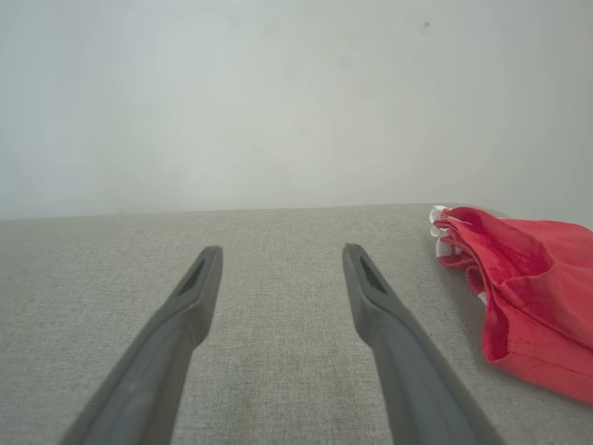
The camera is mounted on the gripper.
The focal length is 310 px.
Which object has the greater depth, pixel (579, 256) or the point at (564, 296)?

pixel (579, 256)

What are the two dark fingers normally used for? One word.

Grasping

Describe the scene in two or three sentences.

Two dark gripper fingers reach in from the bottom, open over a grey fabric-like surface. A crumpled red cloth with a bit of white at its edge lies on the right, partly out of view. Behind the surface is a plain, pale wall.

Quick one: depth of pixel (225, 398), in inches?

6.4

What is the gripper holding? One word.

Nothing

